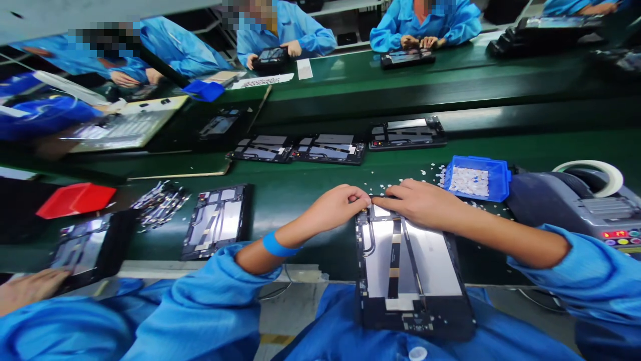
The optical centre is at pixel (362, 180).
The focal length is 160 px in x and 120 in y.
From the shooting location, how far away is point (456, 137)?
1.673 ft

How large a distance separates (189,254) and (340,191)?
50.6 cm

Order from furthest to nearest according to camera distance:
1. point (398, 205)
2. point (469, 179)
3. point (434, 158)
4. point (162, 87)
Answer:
point (162, 87)
point (434, 158)
point (469, 179)
point (398, 205)

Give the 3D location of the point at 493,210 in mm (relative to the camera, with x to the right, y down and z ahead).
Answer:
(332, 100, 403)

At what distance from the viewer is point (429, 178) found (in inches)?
18.24

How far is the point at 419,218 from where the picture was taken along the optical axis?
234 mm

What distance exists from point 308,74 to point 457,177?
0.992 meters

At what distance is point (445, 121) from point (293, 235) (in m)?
0.621

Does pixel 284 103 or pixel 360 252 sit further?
pixel 284 103

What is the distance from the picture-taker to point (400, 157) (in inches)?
19.84

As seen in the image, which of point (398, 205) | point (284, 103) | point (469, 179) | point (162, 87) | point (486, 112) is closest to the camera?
point (398, 205)

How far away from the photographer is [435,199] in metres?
0.231

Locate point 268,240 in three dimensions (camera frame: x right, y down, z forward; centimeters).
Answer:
(-13.5, 11.3, 22.9)

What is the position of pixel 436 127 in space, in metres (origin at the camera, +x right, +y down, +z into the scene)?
(0.250, -0.238, 0.535)

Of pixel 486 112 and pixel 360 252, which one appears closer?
pixel 360 252

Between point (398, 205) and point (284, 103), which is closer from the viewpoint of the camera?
point (398, 205)

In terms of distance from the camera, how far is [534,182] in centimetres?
36.6

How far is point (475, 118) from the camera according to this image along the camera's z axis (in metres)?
0.549

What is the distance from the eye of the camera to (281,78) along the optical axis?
84.0 centimetres

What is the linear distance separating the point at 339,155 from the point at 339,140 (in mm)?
84

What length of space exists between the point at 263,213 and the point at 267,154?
0.267 meters

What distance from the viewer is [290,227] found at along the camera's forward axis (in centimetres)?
23.7

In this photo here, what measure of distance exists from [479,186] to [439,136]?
23.8 cm
